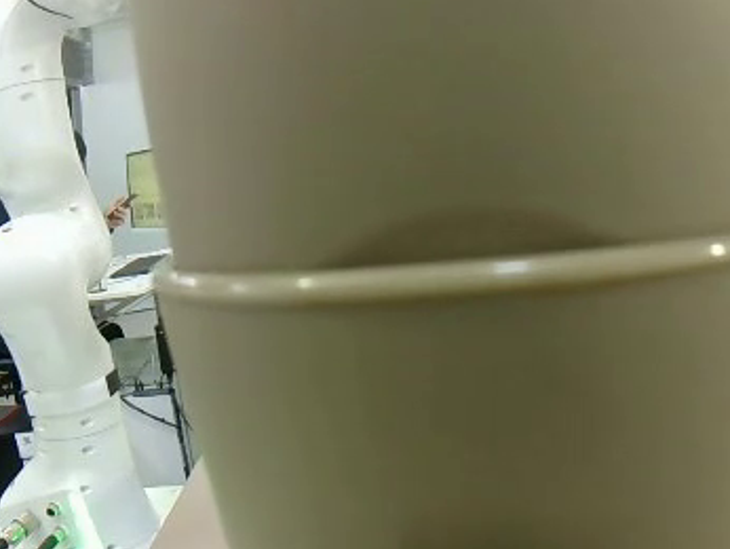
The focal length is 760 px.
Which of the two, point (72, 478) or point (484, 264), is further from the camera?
point (72, 478)

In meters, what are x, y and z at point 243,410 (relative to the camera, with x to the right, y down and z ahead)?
(-0.012, 0.013, 0.072)

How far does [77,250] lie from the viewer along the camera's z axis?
775 millimetres

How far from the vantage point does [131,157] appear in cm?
340.0

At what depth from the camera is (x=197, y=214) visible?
7.1cm

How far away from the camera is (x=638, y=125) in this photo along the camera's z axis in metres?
0.058

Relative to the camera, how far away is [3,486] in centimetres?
205.4

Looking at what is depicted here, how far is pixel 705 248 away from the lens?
0.060 meters

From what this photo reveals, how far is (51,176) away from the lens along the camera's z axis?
2.561ft

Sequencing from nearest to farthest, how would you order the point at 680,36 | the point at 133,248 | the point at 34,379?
the point at 680,36 < the point at 34,379 < the point at 133,248

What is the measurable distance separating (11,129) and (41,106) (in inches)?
1.55

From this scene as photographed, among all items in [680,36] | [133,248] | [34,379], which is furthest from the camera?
[133,248]

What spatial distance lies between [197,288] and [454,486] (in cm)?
3.1

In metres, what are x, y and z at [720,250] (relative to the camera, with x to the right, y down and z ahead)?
(0.030, -0.003, 0.060)

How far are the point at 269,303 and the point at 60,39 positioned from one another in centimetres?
82.0

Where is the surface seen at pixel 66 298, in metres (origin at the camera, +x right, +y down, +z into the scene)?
(-0.312, 0.017, 0.750)

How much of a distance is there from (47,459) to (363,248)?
86.1cm

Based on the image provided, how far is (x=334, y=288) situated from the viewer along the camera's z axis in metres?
0.063

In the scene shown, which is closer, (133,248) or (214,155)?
(214,155)

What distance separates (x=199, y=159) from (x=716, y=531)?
0.062 m

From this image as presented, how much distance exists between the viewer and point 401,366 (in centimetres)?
6.2

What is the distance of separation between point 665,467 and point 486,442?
0.056 feet

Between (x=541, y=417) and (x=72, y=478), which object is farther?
(x=72, y=478)
